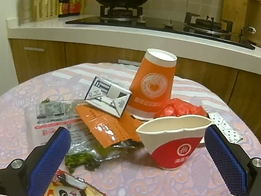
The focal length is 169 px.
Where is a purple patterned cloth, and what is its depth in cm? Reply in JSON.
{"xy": [138, 195], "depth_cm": 17.7}
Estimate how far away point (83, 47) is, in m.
0.553
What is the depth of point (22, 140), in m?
0.225
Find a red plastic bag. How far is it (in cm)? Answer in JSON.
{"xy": [179, 110], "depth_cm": 24.0}
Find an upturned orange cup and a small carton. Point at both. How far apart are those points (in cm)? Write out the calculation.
Upturned orange cup: pixel (154, 86), depth ≈ 27.2 cm
Small carton: pixel (107, 95), depth ≈ 22.6 cm
Offset across the image ≈ 6.8 cm
Depth offset = 27.2 - 22.6 = 4.6 cm
Straight-line distance = √(offset across the image² + depth offset²) = √(6.8² + 4.6²) = 8.2 cm
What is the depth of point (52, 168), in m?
0.077
